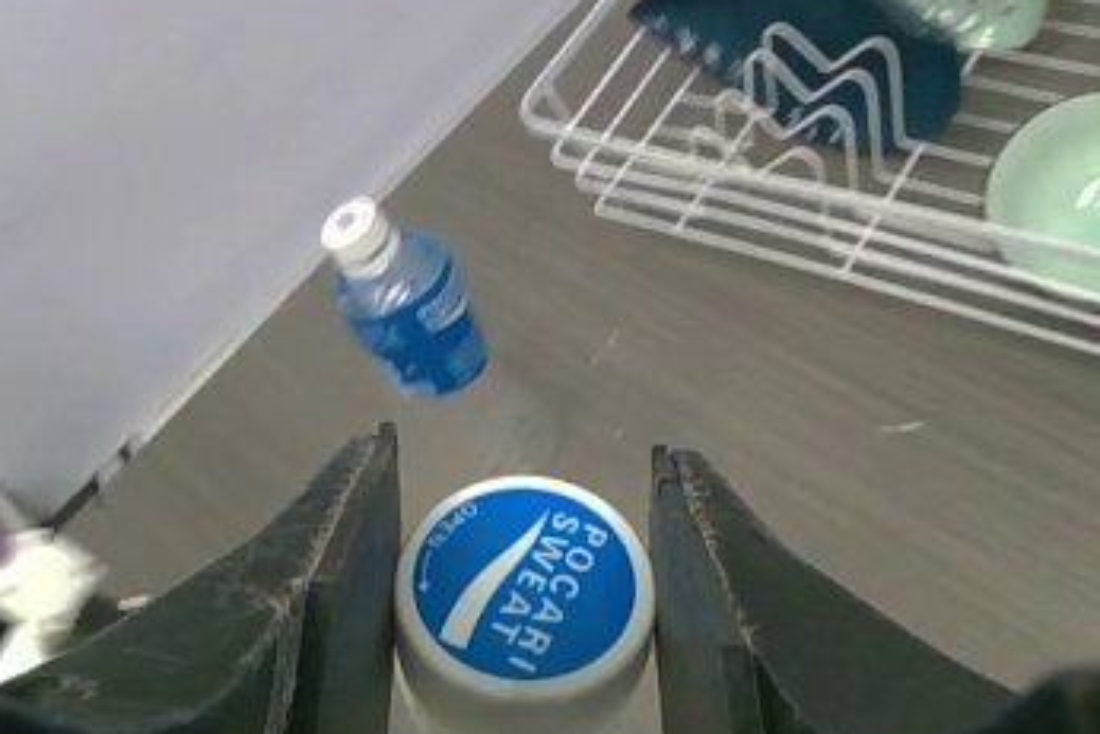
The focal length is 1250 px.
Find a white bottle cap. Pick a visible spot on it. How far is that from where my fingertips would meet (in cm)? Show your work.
Where the fingertips would meet: at (531, 466), depth ≈ 14.9 cm
White bottle cap: at (526, 586), depth ≈ 12.9 cm
Ahead = object depth - fingertip depth = 12.9 - 14.9 = -2.0 cm
Right of the fingertips ≈ 0.0 cm
Down from the fingertips ≈ 1.0 cm
Total distance = sqrt(ahead^2 + right^2 + down^2) = sqrt((-2.0)^2 + 0.0^2 + 1.0^2) = 2.2 cm
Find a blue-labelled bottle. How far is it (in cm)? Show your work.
Position in the image: (405, 303)
Opposite edges: (366, 199), (438, 396)
Apparent size = sqrt((438 - 366)^2 + (396 - 199)^2) = 210 px
Actual size ≈ 10.8 cm
Distance = focal length * actual size / apparent size = 1250 * 10.8 / 210 = 64.3 cm
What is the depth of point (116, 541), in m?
0.814
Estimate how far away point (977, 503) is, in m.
0.615
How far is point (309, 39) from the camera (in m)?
0.897
